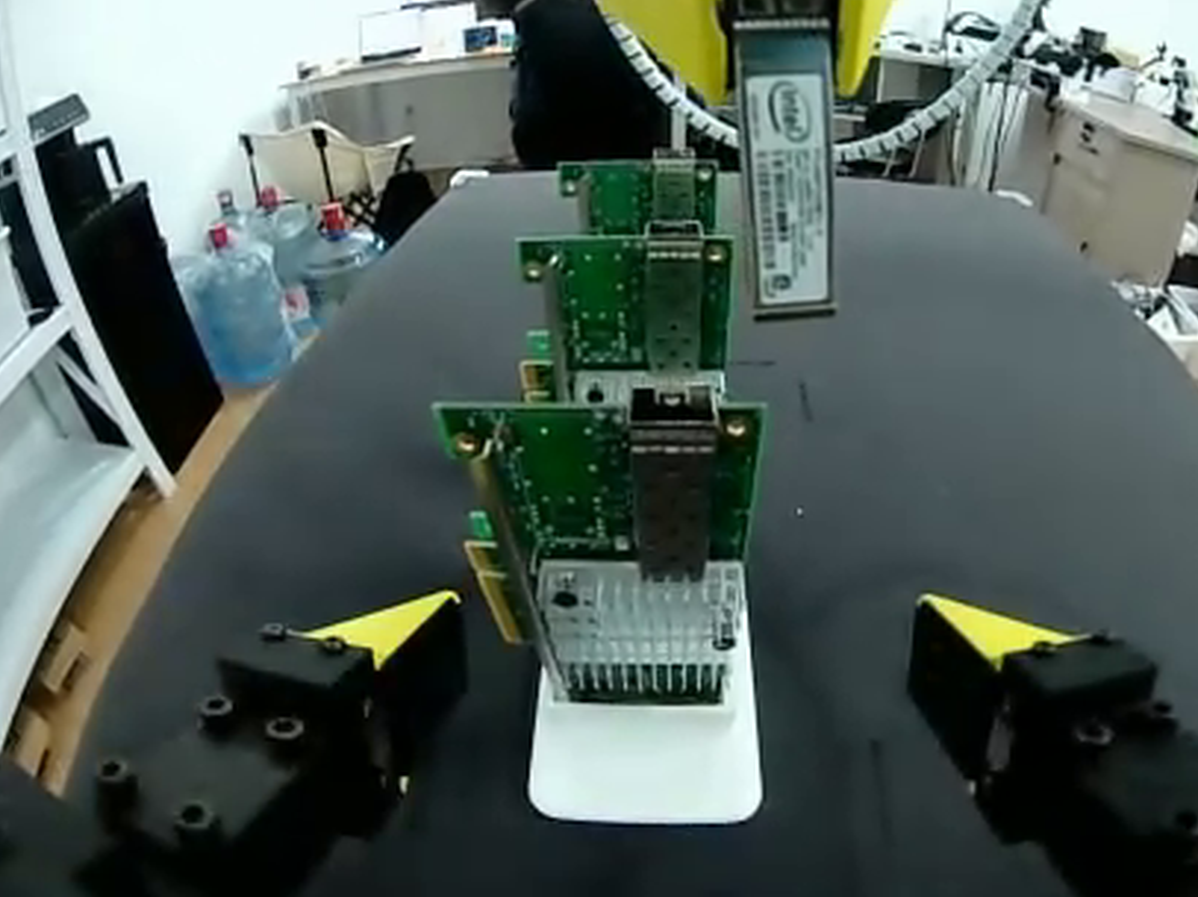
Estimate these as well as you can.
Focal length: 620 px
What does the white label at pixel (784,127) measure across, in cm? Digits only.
1.4
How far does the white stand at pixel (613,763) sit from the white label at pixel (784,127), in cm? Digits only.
20.2
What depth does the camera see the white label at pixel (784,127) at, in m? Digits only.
0.090
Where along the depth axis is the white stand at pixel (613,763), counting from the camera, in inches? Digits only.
7.3
